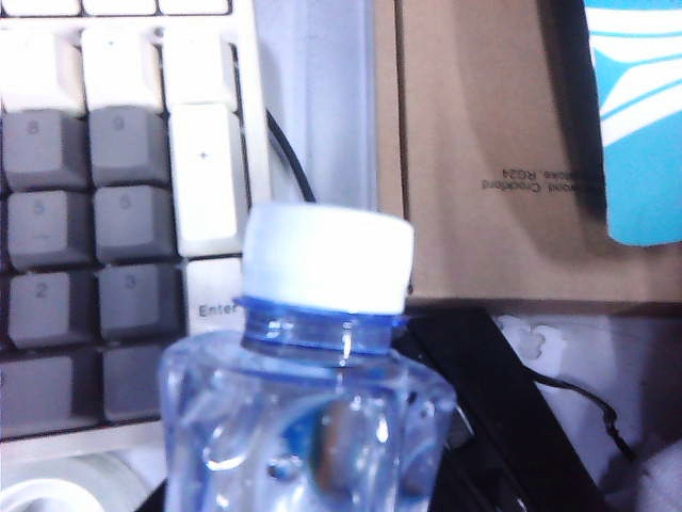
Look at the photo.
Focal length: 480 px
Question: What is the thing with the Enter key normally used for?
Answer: Typing on a computer

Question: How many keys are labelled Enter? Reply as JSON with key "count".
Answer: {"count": 1}

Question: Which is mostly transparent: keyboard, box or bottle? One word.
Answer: Bottle

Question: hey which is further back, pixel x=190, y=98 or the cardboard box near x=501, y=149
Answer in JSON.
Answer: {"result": "cardboard box near x=501, y=149"}

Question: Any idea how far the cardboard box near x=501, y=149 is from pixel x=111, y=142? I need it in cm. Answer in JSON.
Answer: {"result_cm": 11}

